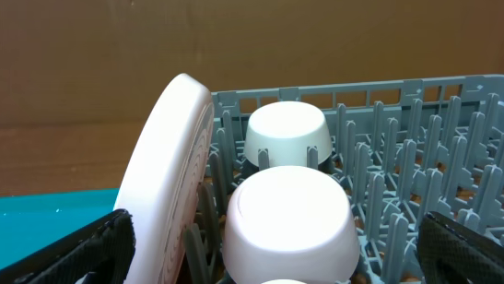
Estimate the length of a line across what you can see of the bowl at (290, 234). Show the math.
Physical size ≈ 9.8 cm
Edge pixels: (226, 224), (354, 224)
Size in pixels = 354 - 226 = 128 px
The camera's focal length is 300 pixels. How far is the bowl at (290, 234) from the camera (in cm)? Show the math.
Distance from the camera = focal length * physical size / size in pixels = 300 * 9.8 / 128 = 23.0 cm
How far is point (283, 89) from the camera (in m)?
0.45
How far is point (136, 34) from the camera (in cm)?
56.0
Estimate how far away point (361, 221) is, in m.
0.32
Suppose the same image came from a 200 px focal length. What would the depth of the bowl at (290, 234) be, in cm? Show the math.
Distance from the camera = focal length * physical size / size in pixels = 200 * 9.8 / 128 = 15.3 cm
